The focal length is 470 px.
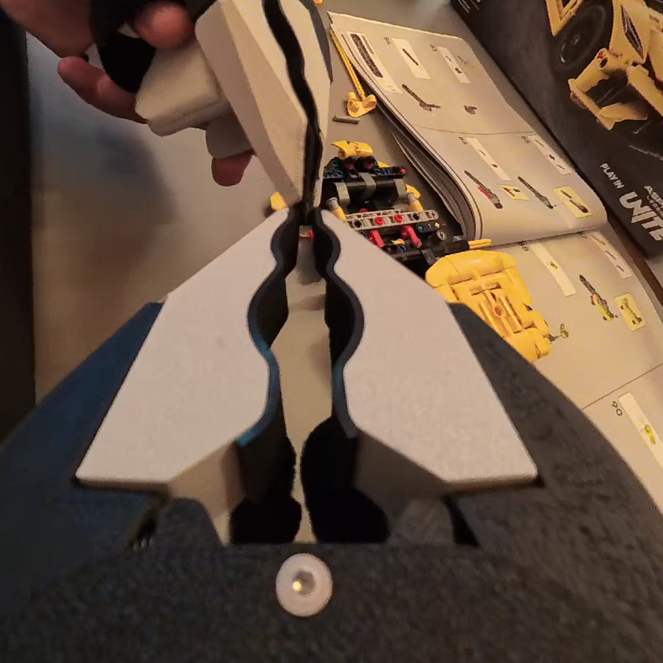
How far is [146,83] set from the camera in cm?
15.7

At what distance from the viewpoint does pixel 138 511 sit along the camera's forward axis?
6.4 cm

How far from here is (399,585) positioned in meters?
0.06

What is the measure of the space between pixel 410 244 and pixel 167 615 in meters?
0.26

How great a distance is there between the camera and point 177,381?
0.261ft

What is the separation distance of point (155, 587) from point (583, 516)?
0.05 metres

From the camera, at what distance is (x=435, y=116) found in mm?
390

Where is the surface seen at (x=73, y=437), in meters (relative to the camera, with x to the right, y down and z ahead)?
(-0.039, 0.015, 0.071)

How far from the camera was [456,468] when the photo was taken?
69mm

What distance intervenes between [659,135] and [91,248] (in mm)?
488

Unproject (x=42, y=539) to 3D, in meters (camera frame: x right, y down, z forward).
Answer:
(-0.036, 0.025, 0.061)

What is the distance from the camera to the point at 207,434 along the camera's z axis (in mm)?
72

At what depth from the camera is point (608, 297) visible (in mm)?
395

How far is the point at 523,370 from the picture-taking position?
0.274 feet

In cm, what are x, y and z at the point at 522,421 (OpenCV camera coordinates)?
(2.9, 1.3, 7.6)
